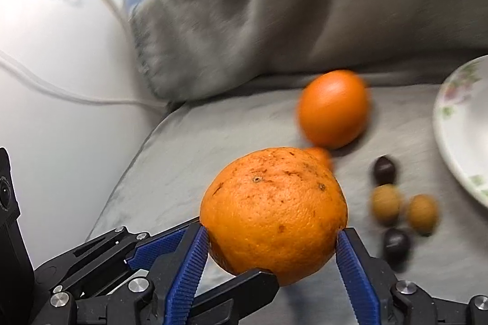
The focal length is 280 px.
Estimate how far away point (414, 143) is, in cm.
21.6
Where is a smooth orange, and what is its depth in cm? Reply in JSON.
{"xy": [275, 209], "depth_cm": 11.1}
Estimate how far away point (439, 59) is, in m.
0.233
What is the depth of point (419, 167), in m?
0.202
